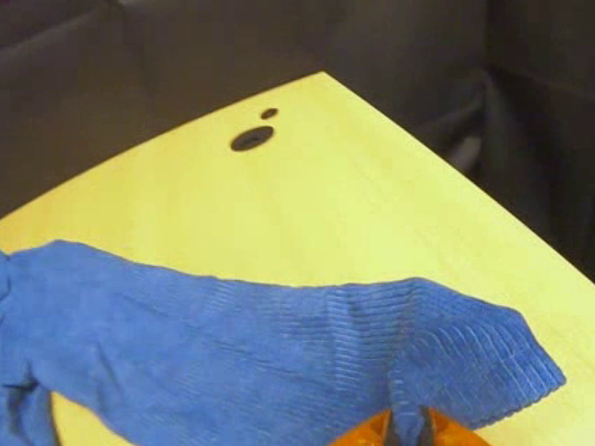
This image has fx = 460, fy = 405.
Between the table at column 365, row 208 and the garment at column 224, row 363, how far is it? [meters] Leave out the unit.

0.166

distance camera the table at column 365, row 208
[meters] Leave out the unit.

0.339

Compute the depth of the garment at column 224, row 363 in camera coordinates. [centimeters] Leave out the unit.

25.3

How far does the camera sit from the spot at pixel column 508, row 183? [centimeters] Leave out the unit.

77.0

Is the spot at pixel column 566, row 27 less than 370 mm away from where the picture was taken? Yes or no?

No.

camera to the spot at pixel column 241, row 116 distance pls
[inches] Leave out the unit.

23.3

